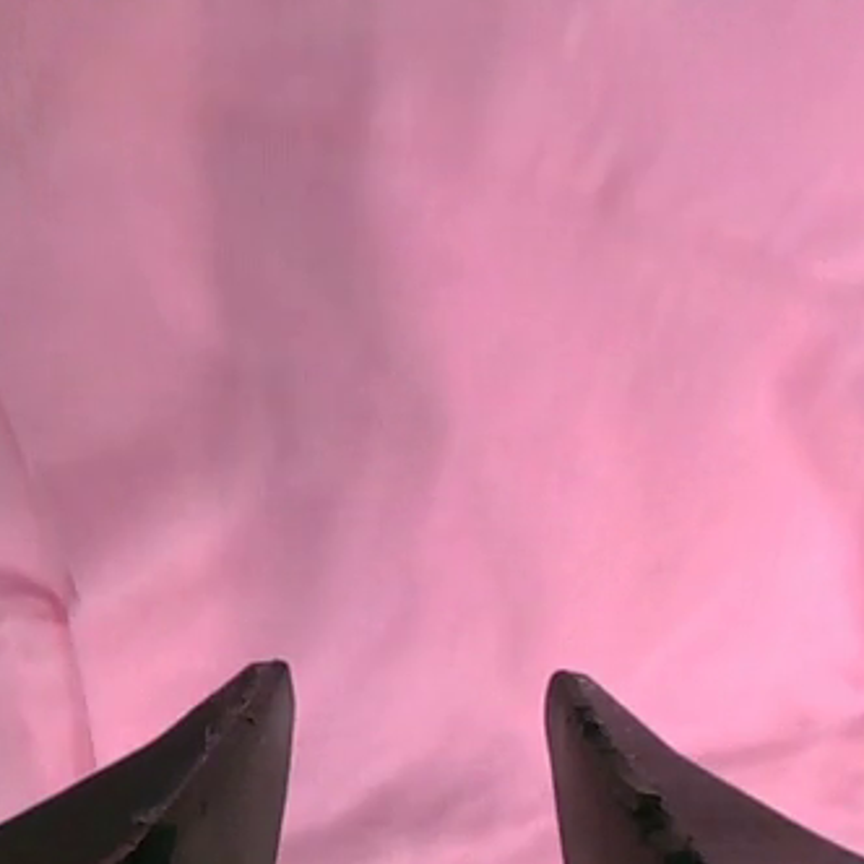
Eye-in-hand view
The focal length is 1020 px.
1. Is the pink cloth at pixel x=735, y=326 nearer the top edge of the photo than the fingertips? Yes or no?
yes
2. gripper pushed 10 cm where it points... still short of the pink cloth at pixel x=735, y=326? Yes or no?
no
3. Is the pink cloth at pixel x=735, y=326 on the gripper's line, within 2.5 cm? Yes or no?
no
